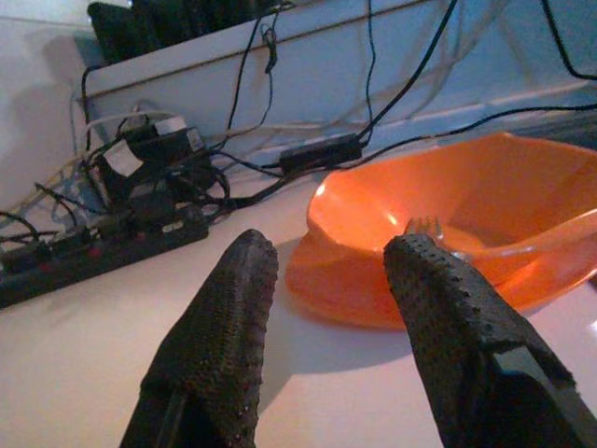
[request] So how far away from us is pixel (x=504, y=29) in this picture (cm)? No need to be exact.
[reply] It's roughly 53 cm from the lens.
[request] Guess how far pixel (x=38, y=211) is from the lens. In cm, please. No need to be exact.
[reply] Its depth is about 59 cm.
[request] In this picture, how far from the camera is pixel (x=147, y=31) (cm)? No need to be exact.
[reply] The camera is 68 cm from pixel (x=147, y=31).
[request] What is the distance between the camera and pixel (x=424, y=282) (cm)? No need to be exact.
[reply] It's about 8 cm away.
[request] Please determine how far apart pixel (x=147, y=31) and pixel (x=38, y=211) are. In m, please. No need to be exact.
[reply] approx 0.36 m
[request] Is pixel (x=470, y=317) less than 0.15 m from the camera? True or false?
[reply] true
